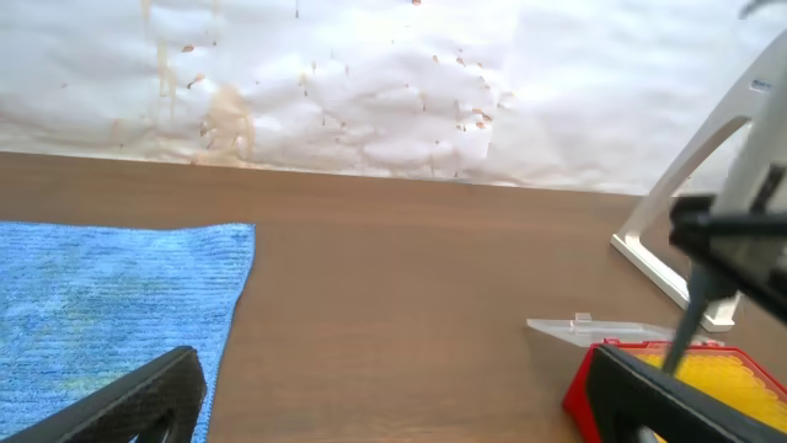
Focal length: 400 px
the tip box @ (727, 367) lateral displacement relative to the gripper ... Right by 227 mm.
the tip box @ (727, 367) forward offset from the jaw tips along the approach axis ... 143 mm.
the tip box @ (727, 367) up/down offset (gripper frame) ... Down by 136 mm.
